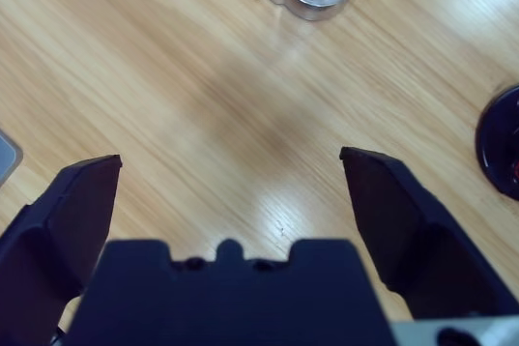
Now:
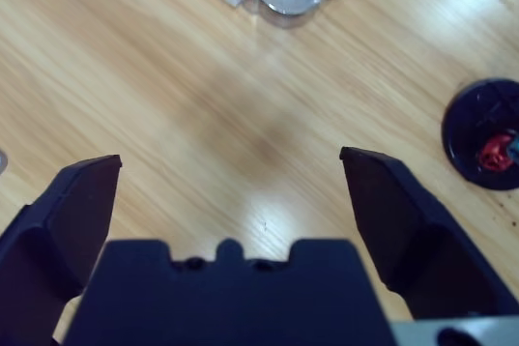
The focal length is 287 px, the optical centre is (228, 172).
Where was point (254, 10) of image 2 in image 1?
[279, 1]
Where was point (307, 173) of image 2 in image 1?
[328, 177]
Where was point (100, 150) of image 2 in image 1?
[114, 145]
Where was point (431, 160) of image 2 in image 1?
[462, 168]
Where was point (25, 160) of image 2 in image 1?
[40, 154]
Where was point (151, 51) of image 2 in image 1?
[168, 44]
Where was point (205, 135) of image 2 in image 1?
[222, 134]
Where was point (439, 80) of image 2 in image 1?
[475, 83]
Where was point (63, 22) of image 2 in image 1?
[79, 12]
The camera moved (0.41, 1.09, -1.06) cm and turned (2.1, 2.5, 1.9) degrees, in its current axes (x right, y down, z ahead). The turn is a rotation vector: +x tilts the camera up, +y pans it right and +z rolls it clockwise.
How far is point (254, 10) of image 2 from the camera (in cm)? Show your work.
In image 1: (279, 1)
Lens distortion: small
Without the rotation = (279, 1) rotated by (-2.1, -2.5, -1.9) degrees = (260, 15)
Shift in x = 260 - 254 = 6 px, too small to triangulate
Depth ~ 28.9 cm
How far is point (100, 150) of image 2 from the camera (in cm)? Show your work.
In image 1: (114, 145)
Lens distortion: small
Without the rotation = (114, 145) rotated by (-2.1, -2.5, -1.9) degrees = (99, 159)
Shift in y = 159 - 150 = 9 px, too small to triangulate
Depth ~ 29.4 cm
